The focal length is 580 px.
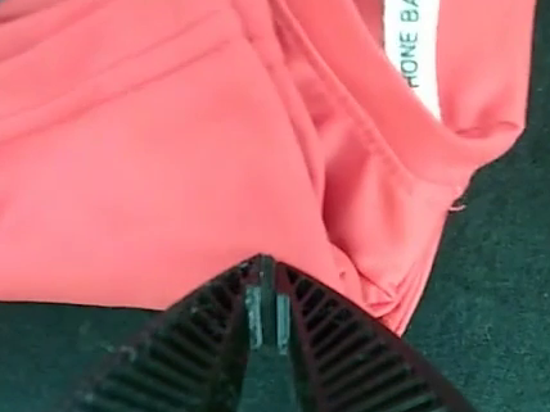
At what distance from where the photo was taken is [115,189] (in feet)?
0.466

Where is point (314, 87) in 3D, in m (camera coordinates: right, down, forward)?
(0.009, -0.026, 0.125)

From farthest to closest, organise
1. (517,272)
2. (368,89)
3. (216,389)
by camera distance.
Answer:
(517,272) > (368,89) > (216,389)

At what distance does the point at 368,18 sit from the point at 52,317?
0.451 feet

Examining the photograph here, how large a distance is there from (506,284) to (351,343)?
8.8 cm

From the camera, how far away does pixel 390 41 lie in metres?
0.111

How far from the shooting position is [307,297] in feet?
0.370

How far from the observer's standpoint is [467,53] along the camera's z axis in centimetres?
11.3

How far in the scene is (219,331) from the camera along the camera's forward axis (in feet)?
0.341

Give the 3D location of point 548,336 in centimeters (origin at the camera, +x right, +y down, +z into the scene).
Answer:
(8.3, 4.0, 17.8)

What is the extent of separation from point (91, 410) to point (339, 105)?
75 mm

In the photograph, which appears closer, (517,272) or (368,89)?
(368,89)

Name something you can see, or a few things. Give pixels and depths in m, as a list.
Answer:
- red shirt (118, 179): 0.141 m

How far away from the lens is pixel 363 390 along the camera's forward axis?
9.1 cm

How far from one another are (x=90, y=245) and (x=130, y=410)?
0.067 metres

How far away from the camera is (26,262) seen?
149 millimetres

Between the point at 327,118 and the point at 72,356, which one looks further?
the point at 72,356

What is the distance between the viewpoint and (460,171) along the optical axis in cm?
12.2
